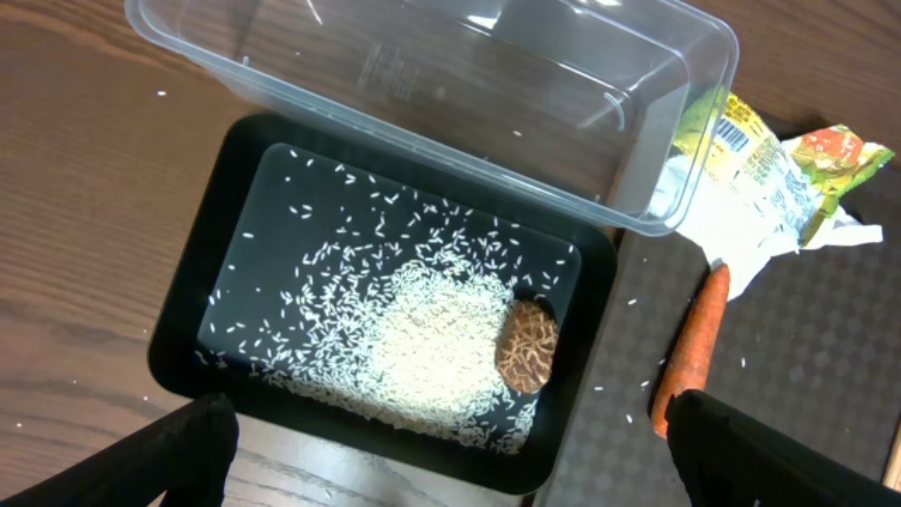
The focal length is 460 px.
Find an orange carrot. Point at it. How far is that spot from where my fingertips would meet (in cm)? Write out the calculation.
Where the fingertips would meet: pixel (450, 416), depth ≈ 9.5 cm
Orange carrot: pixel (693, 352), depth ≈ 33.3 cm
Ahead = object depth - fingertip depth = 33.3 - 9.5 = 23.8 cm
Right of the fingertips ≈ 17.5 cm
Down from the fingertips ≈ 3.8 cm
Distance = sqrt(ahead^2 + right^2 + down^2) = sqrt(23.8^2 + 17.5^2 + 3.8^2) = 29.8 cm
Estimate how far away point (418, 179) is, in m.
0.33
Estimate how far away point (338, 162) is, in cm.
33.0
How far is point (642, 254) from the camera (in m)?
0.35
